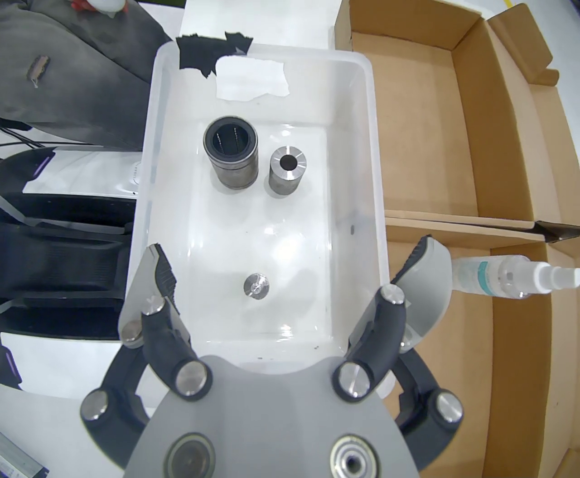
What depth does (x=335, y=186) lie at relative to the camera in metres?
0.269

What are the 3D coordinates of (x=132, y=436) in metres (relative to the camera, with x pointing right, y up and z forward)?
(-0.045, -0.062, 0.059)

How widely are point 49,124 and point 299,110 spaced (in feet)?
1.761

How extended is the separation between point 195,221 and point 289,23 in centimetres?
33.6

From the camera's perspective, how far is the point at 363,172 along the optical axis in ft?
0.648

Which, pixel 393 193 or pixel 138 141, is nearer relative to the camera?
pixel 393 193

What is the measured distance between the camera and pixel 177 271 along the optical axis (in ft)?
0.797

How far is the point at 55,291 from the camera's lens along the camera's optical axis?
470 mm

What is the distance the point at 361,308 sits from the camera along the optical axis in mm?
194

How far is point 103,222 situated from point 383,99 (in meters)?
0.741

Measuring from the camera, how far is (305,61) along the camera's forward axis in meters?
0.200

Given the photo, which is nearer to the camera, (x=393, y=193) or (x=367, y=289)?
(x=367, y=289)

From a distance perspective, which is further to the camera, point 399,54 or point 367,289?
point 399,54

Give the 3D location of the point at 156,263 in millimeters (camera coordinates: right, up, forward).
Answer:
(-60, -16, 100)

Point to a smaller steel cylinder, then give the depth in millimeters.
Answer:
(287, 169), 238 millimeters

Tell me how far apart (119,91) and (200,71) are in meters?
0.377

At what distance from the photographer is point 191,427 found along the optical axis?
0.158 feet

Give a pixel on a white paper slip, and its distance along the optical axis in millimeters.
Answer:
(252, 78), 219 millimeters

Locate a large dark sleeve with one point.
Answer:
(230,152)

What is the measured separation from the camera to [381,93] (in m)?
0.307
